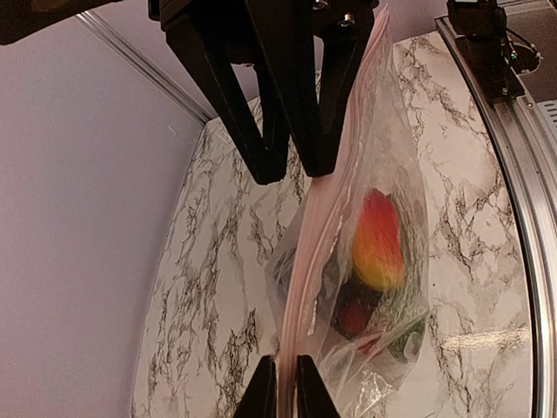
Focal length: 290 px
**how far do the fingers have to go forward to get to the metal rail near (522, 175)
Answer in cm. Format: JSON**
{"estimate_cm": 22.5}

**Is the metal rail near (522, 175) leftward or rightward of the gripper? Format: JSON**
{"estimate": "right"}

